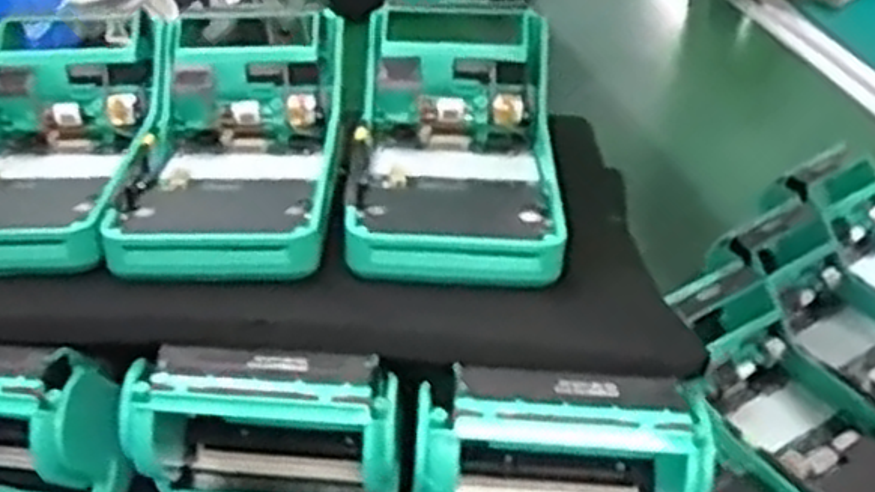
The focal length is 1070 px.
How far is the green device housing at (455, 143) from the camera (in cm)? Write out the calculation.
Endpoints: (453, 0), (453, 284)
Physical span ≈ 10.9 cm
Span in pixels = 284 - 0 = 284 px
Depth = focal length × physical span / span in pixels = 1070 × 10.9 / 284 = 41.1 cm
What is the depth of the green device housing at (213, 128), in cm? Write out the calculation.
Endpoints: (221, 10), (221, 282)
Physical span ≈ 10.6 cm
Span in pixels = 282 - 10 = 272 px
Depth = focal length × physical span / span in pixels = 1070 × 10.6 / 272 = 41.7 cm
